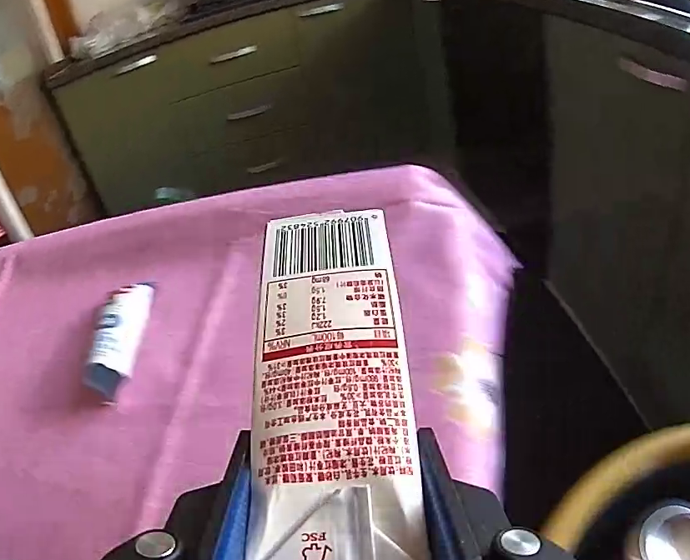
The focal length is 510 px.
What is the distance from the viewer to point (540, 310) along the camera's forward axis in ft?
3.819

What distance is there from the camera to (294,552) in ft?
0.269

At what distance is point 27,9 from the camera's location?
1397 millimetres

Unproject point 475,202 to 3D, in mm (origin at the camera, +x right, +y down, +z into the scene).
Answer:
(416, -251, 1601)

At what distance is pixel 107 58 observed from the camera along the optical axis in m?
1.491

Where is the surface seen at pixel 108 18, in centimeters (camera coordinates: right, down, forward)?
(-89.8, -104.0, 166.1)

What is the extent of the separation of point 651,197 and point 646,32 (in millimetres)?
252

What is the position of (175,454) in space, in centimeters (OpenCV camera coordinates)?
(-8.7, 8.8, 24.2)

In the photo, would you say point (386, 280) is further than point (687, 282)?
No

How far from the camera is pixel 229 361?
0.949 ft

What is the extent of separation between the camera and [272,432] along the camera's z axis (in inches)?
3.89

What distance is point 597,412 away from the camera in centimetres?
90.5

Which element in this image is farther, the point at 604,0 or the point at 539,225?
the point at 539,225

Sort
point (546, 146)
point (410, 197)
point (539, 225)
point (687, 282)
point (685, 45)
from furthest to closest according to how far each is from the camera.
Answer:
1. point (539, 225)
2. point (546, 146)
3. point (687, 282)
4. point (685, 45)
5. point (410, 197)

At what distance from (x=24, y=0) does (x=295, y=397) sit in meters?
2.006

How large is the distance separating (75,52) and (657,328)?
2.007 metres

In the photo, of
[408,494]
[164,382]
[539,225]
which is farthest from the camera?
[539,225]

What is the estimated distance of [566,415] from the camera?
92.3cm

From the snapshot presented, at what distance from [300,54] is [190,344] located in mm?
1537

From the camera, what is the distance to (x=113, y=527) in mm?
211

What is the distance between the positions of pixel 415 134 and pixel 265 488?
1.874m

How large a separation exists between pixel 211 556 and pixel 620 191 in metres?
0.865

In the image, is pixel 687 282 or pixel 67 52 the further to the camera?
pixel 67 52
